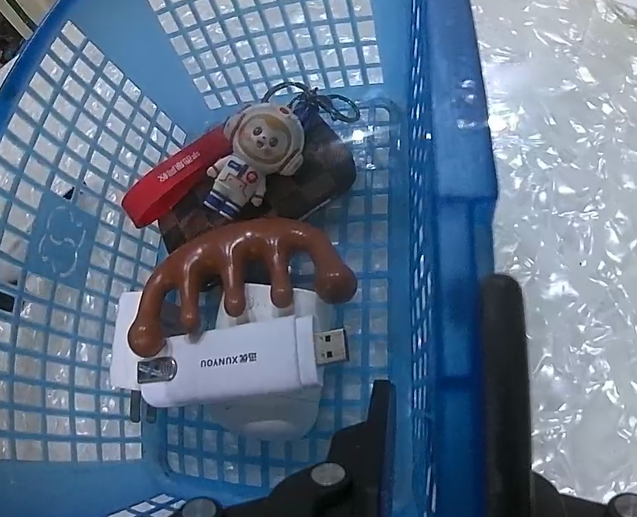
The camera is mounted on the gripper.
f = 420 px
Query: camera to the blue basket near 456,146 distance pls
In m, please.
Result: 0.076 m
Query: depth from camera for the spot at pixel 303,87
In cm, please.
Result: 23.8 cm
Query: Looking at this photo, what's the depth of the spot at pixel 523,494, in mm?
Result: 53 mm
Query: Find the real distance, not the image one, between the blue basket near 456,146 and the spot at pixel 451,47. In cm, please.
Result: 2.7 cm
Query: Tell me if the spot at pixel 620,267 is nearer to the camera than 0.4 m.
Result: yes
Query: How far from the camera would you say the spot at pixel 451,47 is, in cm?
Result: 8.2 cm
